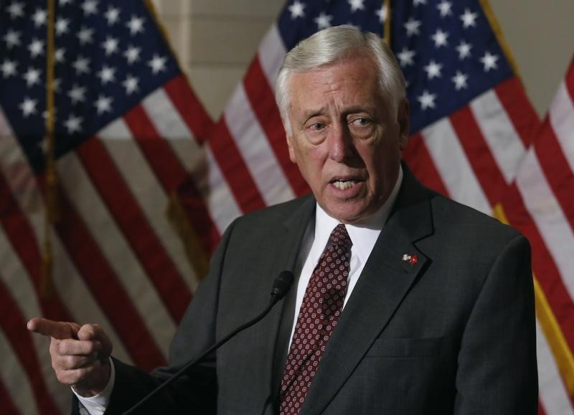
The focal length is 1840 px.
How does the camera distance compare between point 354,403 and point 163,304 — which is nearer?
point 354,403

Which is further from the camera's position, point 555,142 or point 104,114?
point 104,114

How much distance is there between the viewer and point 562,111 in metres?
6.45

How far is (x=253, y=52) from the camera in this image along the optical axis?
921 centimetres

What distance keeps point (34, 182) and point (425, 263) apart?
14.2 feet

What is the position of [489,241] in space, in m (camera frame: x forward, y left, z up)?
(3.61, -0.40, -0.07)

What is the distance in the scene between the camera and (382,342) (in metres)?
3.54

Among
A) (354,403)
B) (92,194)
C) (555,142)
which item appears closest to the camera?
(354,403)

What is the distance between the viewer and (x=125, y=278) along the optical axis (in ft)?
26.3

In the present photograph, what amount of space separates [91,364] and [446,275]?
718 mm

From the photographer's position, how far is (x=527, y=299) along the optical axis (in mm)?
3488

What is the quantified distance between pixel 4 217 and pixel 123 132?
0.66 m

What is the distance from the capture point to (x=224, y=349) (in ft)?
13.2

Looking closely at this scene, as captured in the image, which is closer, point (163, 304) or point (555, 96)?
point (555, 96)

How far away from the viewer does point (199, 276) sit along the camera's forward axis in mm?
7801

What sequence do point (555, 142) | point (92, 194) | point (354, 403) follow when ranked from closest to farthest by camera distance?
point (354, 403) < point (555, 142) < point (92, 194)

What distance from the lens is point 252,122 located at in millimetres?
7648

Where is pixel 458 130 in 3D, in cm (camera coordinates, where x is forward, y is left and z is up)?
(716, -67, 30)

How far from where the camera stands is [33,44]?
25.9ft

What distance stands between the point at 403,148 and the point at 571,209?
2515mm

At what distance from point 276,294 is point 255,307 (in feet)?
1.02

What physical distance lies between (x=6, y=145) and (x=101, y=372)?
410 centimetres

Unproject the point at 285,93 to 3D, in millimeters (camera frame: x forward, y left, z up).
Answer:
(3924, 2, 243)
